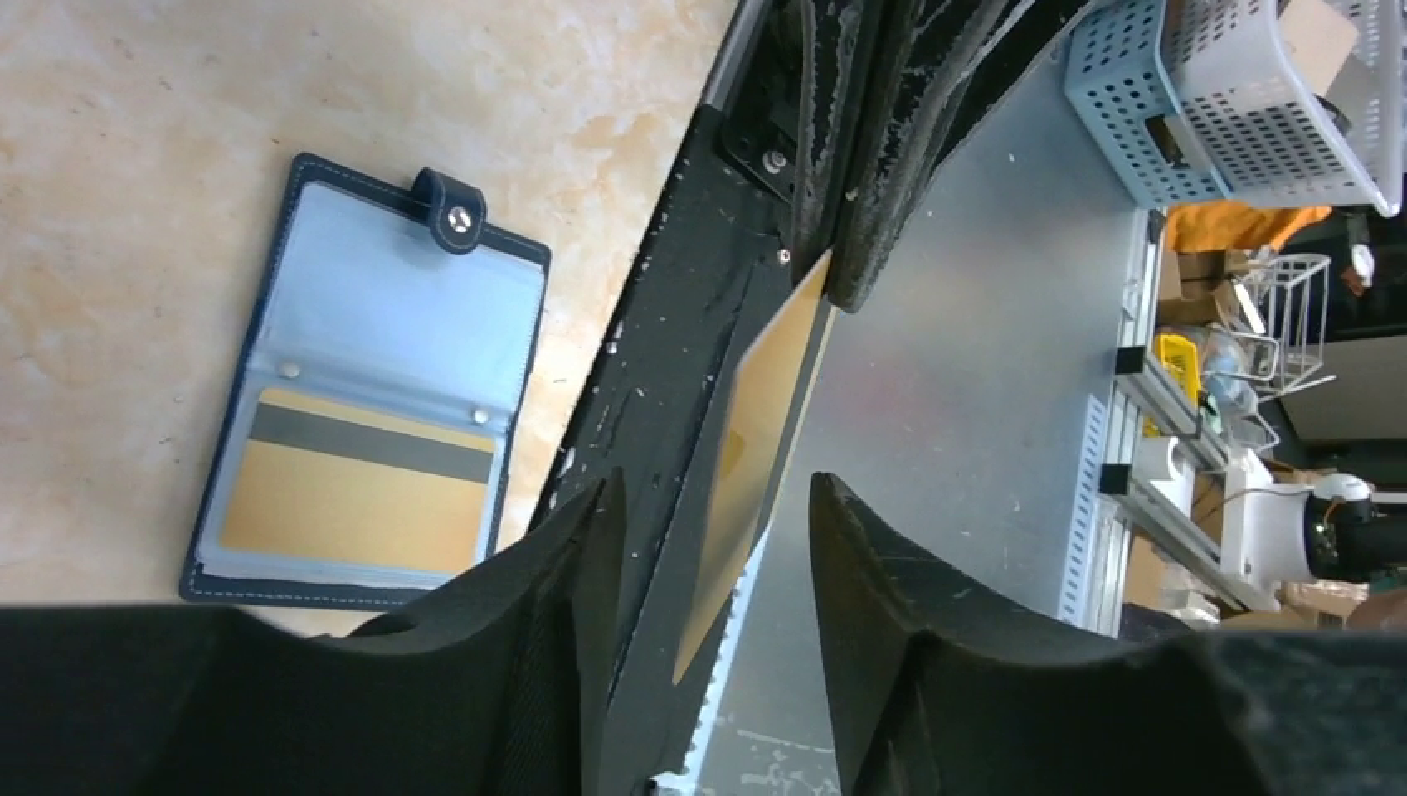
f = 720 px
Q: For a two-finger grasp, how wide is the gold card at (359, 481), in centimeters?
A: 5.4 cm
